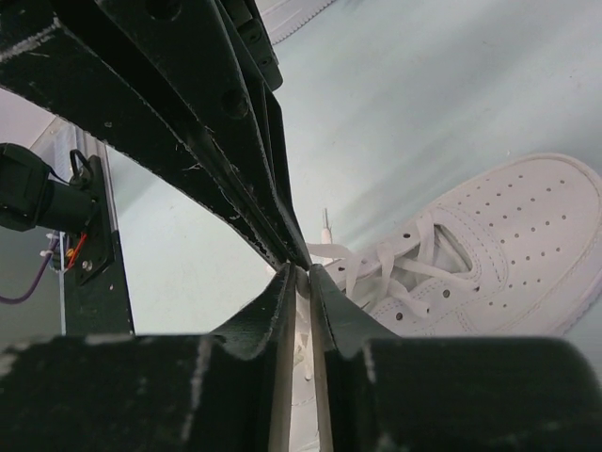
**Question:** Calculate the distance from pixel (x=543, y=379) to the shoe at (x=527, y=245). Use centimeters. Just the number.
**Answer:** 16.7

**Question:** Is distance camera to the shoe at (x=527, y=245) smaller than 10 cm?
**Answer:** No.

**Question:** How much farther than pixel (x=372, y=383) is pixel (x=256, y=131) from the camera in centimeters? Just the number.
**Answer:** 8.4

